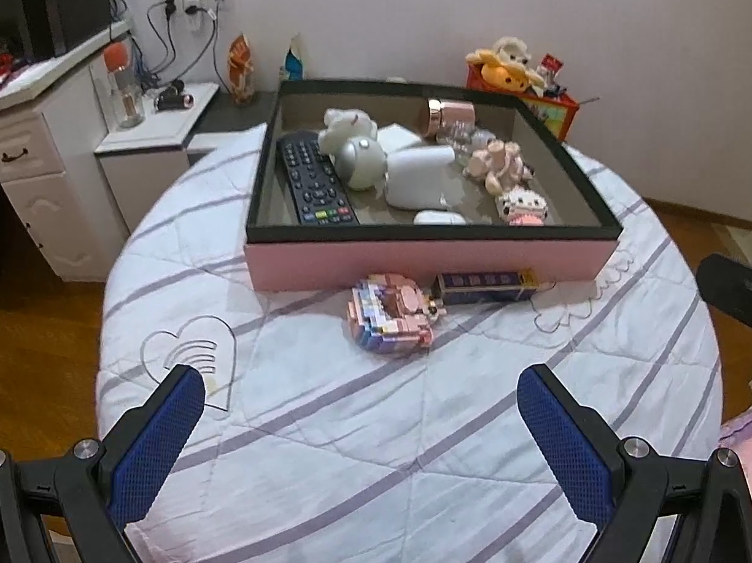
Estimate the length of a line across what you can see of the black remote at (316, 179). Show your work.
Physical size: about 4.1 cm
Edge pixels: (290, 188), (335, 174)
Size in pixels = sqrt((335 - 290)^2 + (188 - 174)^2) = 47 px
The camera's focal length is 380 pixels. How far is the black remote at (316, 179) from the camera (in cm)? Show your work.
Depth = focal length * physical size / size in pixels = 380 * 4.1 / 47 = 33.1 cm
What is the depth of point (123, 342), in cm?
21.7
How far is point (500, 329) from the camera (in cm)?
25.0
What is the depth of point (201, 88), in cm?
110.4
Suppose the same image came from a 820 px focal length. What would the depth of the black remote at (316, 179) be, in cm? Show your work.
Depth = focal length * physical size / size in pixels = 820 * 4.1 / 47 = 71.5 cm
